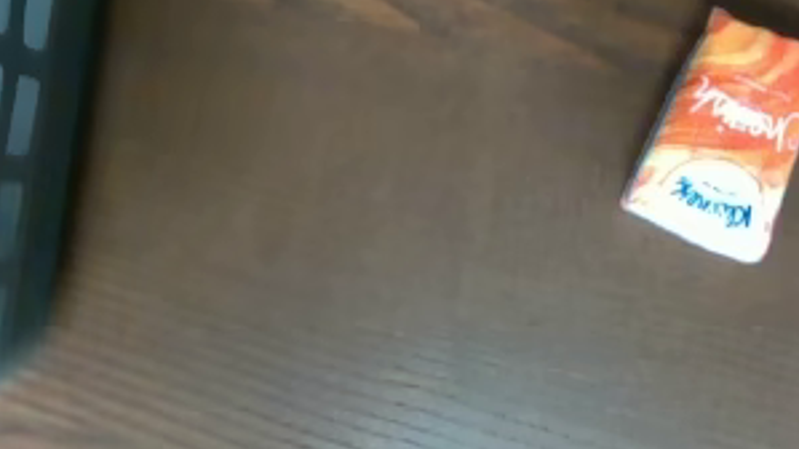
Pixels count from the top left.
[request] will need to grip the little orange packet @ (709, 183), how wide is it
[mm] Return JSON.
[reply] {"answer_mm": 46}
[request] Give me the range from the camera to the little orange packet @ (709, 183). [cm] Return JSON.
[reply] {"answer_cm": 28.6}
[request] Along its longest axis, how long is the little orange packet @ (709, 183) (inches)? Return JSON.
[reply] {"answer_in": 2.9}
